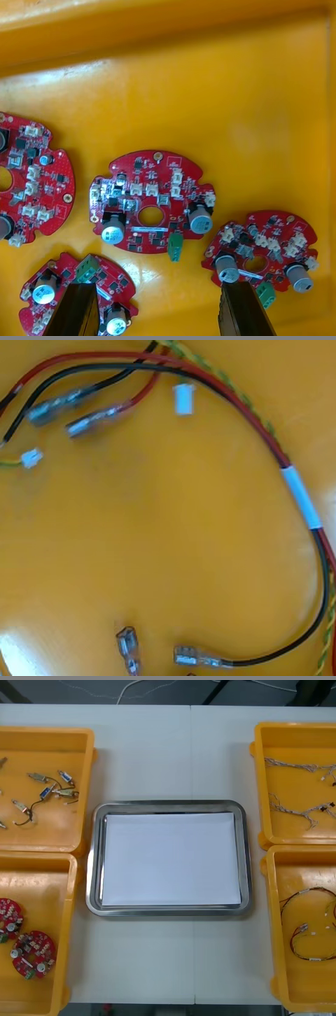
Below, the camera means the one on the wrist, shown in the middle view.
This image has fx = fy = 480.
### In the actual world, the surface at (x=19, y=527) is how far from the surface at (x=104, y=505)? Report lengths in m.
Somewhere around 0.031 metres.

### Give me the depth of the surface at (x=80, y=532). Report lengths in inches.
About 6.4 inches from the camera.

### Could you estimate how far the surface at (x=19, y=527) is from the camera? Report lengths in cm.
Roughly 16.4 centimetres from the viewpoint.

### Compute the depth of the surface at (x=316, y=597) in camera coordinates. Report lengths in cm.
Estimated at 16.8 centimetres.

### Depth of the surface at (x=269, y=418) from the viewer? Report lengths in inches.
5.8 inches from the camera.

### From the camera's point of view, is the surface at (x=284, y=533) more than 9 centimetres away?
Yes.

